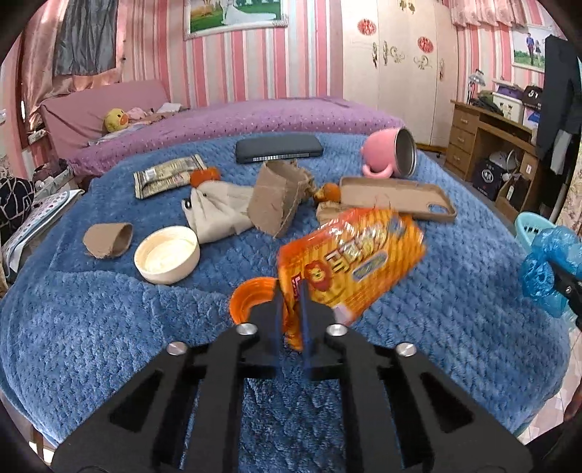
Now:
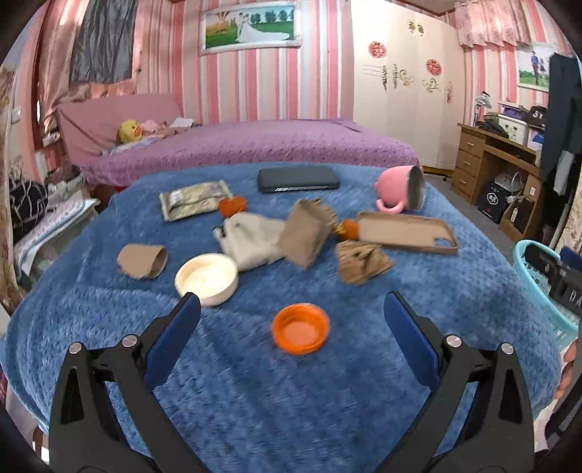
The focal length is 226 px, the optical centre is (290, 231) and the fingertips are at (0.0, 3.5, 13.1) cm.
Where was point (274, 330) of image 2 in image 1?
[232, 308]
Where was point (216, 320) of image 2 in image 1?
[171, 298]
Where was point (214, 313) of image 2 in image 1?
[170, 291]
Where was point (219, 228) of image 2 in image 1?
[185, 200]
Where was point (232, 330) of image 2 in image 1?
[187, 309]
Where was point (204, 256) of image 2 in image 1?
[166, 230]
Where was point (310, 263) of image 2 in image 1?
[280, 231]
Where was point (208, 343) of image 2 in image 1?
[160, 324]
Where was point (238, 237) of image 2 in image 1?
[203, 207]
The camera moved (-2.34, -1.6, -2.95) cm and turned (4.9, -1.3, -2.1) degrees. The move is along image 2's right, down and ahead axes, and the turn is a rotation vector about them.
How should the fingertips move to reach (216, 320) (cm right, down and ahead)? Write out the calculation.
Match in image 1: (171, 298)
Lens distortion: too large to triangulate
Depth ~ 16.4 cm
Right of the camera ~ -6.0 cm
Down from the camera ~ 7.1 cm
Offset = (right, down, depth) - fingertips = (-6.0, 7.1, 16.4) - (0.0, 3.5, 13.1) = (-6.0, 3.6, 3.3) cm
Between the fingers? no
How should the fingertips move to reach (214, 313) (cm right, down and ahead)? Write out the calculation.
Match in image 1: (170, 291)
Lens distortion: too large to triangulate
Depth ~ 16.9 cm
Right of the camera ~ -6.3 cm
Down from the camera ~ 6.8 cm
Offset = (right, down, depth) - fingertips = (-6.3, 6.8, 16.9) - (0.0, 3.5, 13.1) = (-6.3, 3.3, 3.8) cm
Between the fingers? no
